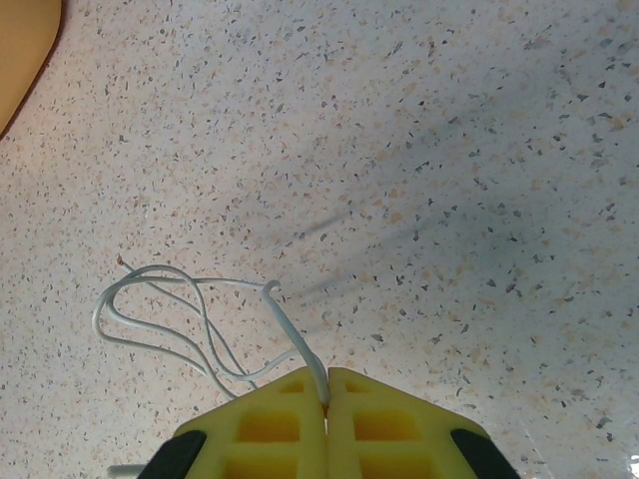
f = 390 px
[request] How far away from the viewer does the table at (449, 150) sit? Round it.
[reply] 14 centimeters
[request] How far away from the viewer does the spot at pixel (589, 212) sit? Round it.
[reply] 12 centimeters
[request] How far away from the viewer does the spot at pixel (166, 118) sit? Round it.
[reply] 19 centimeters
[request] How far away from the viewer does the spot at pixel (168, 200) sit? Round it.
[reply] 19 centimeters
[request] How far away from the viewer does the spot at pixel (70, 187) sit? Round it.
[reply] 23 centimeters
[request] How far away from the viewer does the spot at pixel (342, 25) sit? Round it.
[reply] 15 centimeters
